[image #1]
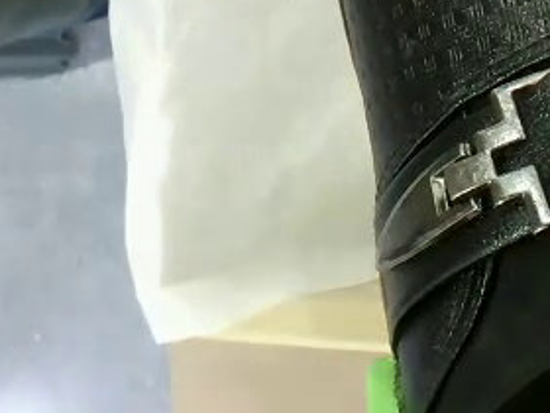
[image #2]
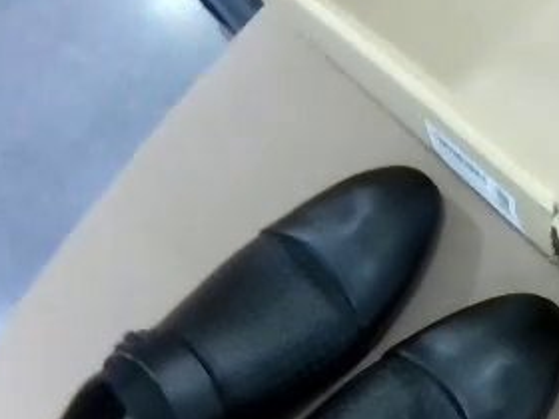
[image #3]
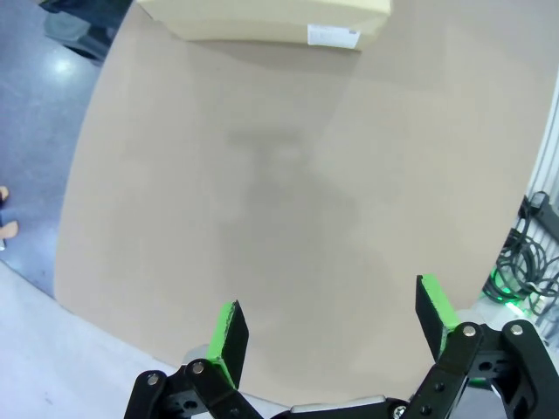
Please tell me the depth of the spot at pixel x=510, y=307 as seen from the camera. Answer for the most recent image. 46.8 cm.
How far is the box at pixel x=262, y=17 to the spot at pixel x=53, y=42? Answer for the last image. 163.8 cm.
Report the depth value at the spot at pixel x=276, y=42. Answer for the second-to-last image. 43.4 cm.
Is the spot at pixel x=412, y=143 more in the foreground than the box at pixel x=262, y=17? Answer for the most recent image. No.
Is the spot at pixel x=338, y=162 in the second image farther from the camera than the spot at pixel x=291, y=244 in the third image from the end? Yes.
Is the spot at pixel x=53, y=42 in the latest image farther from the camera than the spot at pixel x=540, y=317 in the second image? Yes.
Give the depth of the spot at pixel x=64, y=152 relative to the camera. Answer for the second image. 171.5 cm.
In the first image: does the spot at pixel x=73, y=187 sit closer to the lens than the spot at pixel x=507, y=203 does No.
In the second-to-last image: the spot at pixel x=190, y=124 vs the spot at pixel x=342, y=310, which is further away The spot at pixel x=190, y=124.
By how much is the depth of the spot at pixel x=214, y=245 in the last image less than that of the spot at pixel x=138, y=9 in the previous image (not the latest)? 133.2 cm.
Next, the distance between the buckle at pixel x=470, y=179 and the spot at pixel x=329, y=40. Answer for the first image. 15.5 cm.
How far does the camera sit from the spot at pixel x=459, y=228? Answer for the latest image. 37.4 cm.
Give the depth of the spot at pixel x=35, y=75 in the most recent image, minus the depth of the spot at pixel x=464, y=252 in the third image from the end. 108.8 cm.
